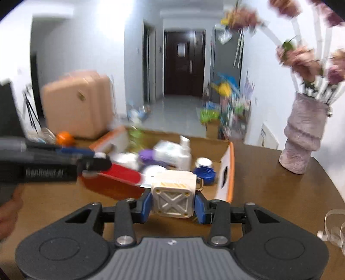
Is the cream square block at (172, 199)'s width bigger than 70 millimeters?
Answer: no
From this vantage point, how far off is the brown table at (269, 183)? A rough figure will do.
Answer: 370 millimeters
